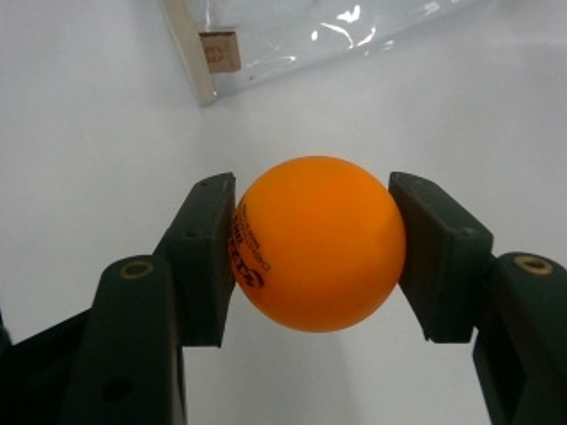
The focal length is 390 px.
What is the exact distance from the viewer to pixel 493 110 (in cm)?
22.0

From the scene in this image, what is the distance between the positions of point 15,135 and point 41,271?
0.302 feet

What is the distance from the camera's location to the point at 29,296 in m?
0.241

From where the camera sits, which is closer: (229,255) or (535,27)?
(229,255)

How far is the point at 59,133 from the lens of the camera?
0.249 meters

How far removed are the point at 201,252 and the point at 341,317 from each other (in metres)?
0.035

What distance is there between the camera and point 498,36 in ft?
0.731

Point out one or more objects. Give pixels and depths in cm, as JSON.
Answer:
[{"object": "ball", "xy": [318, 243], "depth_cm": 8.4}]

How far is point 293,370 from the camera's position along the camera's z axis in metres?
0.221

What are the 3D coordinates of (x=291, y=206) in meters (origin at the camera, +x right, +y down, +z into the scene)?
(0.002, -0.001, 0.087)

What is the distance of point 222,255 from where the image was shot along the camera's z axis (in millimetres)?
86

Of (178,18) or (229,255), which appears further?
(178,18)

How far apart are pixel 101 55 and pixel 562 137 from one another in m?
0.284

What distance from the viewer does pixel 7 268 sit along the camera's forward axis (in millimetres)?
244

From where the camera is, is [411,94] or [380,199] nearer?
[380,199]

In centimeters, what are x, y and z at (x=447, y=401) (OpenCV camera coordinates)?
(9.0, 10.4, 21.0)

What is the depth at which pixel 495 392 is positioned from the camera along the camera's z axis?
69 mm

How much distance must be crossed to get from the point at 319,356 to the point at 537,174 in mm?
160
